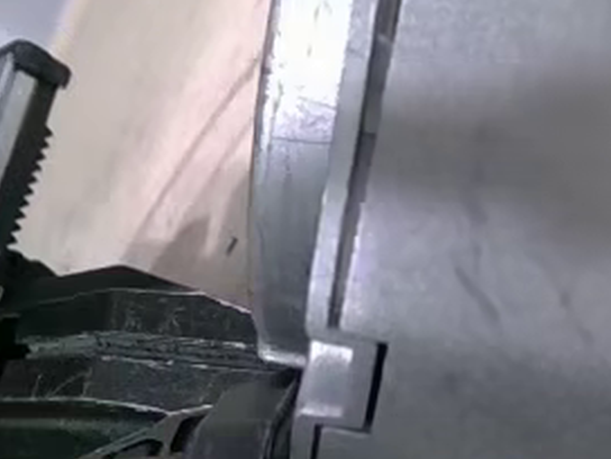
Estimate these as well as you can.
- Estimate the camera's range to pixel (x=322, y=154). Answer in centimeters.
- 7.1 centimeters
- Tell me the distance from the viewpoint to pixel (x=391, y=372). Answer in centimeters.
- 6.5 centimeters
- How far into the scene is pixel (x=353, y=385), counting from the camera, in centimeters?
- 6.6 centimeters
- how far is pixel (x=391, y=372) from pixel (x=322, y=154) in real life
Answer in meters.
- 0.018 meters
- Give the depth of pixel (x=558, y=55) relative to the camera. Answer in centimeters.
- 6.1 centimeters
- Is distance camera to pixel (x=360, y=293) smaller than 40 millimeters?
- no
